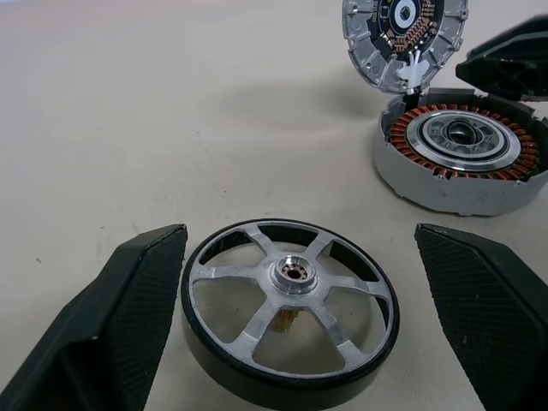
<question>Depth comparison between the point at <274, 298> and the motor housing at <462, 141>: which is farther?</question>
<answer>The motor housing at <462, 141>.</answer>
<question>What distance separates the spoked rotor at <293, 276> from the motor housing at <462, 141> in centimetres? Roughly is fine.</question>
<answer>14 cm.</answer>
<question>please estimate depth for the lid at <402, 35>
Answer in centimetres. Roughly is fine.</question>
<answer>20 cm.</answer>
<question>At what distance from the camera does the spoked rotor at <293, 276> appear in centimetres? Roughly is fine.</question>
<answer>13 cm.</answer>
